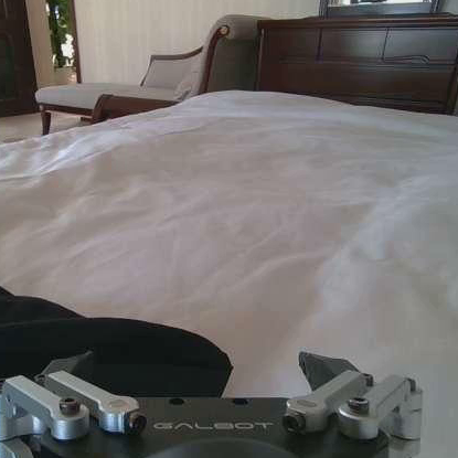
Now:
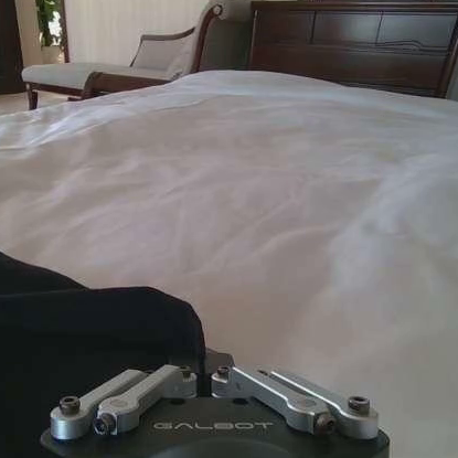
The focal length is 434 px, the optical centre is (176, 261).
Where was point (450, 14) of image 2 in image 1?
[456, 28]
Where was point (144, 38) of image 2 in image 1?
[153, 58]
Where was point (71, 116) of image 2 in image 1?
[78, 142]
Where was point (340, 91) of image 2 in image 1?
[342, 110]
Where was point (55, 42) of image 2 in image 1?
[68, 63]
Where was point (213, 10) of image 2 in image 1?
[220, 30]
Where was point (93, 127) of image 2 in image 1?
[97, 154]
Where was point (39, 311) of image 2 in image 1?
[34, 342]
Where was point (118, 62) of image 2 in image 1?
[129, 81]
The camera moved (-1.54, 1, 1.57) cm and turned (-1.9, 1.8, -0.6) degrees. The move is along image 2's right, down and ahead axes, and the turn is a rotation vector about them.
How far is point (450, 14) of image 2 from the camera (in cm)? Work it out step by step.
Same point in image 1: (456, 28)
Lens distortion: small
With the camera's turn undone = (456, 28) rotated by (1.9, -1.8, 0.6) degrees = (444, 17)
Shift in x = 444 - 450 = -6 px, too small to triangulate
Depth ~ 208.2 cm
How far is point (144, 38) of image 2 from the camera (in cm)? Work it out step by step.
Same point in image 1: (153, 58)
Lens distortion: small
With the camera's turn undone = (153, 58) rotated by (1.9, -1.8, 0.6) degrees = (141, 39)
Shift in x = 141 - 144 = -3 px, too small to triangulate
Depth ~ 356.4 cm
